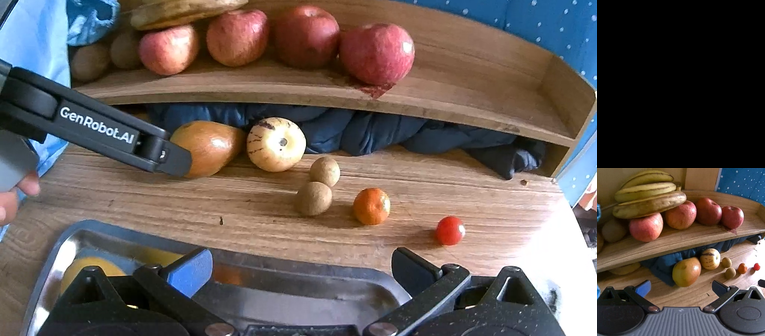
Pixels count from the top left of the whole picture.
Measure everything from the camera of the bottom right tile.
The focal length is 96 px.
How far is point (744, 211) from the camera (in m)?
0.284
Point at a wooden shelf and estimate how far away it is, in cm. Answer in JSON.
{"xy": [675, 240], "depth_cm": 18.1}
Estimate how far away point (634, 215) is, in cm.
11.9
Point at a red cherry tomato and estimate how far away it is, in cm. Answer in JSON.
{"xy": [757, 266], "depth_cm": 22.1}
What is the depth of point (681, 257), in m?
0.196
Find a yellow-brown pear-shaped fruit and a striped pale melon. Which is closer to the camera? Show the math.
Yellow-brown pear-shaped fruit: pixel (686, 272), depth ≈ 17.2 cm
Striped pale melon: pixel (710, 259), depth ≈ 19.4 cm
Compare the depths: 17.2 < 19.4
Answer: yellow-brown pear-shaped fruit
